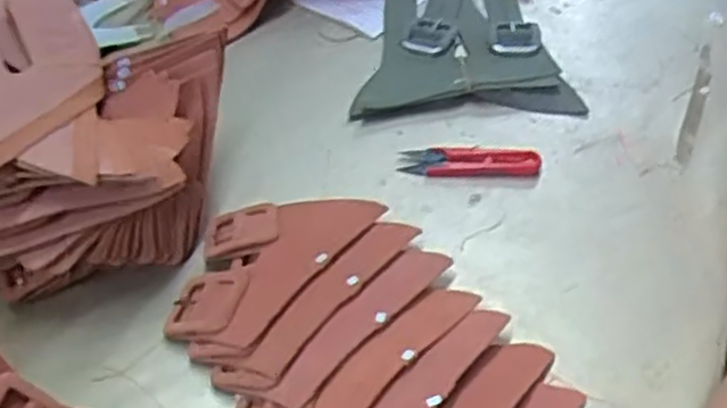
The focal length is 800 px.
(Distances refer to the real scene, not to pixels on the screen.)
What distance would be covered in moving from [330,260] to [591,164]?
21.5 cm

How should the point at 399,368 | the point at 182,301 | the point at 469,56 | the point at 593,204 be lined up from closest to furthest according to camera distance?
1. the point at 399,368
2. the point at 182,301
3. the point at 593,204
4. the point at 469,56

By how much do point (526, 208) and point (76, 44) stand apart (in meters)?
0.321

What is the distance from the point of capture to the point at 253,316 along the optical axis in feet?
1.542

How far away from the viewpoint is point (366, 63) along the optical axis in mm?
683

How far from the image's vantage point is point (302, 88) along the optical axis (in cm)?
66.2

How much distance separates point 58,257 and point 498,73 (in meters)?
0.361

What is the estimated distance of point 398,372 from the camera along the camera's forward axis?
44.7 centimetres

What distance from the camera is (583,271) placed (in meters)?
0.528

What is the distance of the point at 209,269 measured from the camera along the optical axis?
20.43 inches

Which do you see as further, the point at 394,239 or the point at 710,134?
the point at 710,134

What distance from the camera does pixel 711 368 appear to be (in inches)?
18.73

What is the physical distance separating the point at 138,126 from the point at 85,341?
13.8 cm

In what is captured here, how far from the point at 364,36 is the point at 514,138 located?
17.4 centimetres

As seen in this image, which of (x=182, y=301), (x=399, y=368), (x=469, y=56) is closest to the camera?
(x=399, y=368)

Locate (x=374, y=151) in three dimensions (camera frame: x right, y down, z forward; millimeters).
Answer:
(9, -39, 604)

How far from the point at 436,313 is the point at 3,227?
0.254m

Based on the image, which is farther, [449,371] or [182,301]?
[182,301]

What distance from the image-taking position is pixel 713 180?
0.581 m

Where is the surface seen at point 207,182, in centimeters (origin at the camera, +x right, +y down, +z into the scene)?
(-10.8, -1.5, 55.6)

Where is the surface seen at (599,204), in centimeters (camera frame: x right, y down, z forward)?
(16.4, 0.0, 56.4)

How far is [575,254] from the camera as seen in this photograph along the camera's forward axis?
0.537 meters
